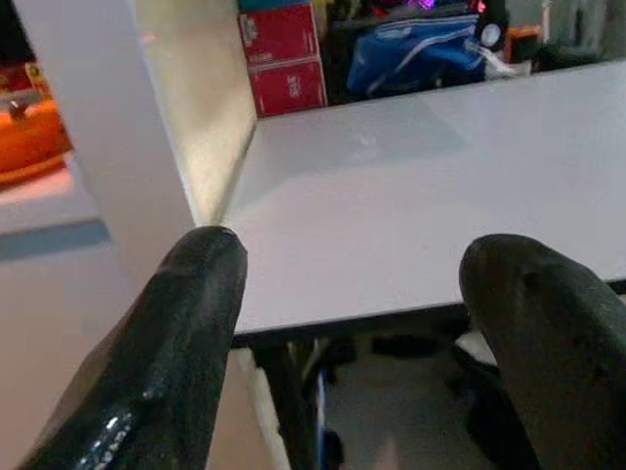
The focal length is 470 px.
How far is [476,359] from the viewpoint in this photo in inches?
34.50

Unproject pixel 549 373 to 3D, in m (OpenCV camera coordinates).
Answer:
(0.036, 0.021, 0.072)

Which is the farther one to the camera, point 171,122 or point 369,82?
point 369,82

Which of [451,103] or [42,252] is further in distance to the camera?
[451,103]

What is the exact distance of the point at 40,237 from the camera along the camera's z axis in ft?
1.662

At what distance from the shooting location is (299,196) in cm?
53.1

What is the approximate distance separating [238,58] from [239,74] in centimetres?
3.1

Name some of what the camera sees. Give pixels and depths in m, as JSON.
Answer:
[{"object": "blue bag", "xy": [423, 51], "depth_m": 0.929}]

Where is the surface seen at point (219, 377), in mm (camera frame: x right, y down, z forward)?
(-16, 24, 81)

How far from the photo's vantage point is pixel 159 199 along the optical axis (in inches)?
18.28

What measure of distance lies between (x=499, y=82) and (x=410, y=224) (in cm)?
60.3

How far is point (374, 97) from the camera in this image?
3.300 ft

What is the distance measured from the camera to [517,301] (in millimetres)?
81

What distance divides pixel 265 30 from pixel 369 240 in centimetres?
60.1

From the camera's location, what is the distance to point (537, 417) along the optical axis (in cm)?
7.7

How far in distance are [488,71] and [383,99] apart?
0.247 m

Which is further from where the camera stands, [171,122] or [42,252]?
[42,252]

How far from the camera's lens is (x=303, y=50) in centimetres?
87.5
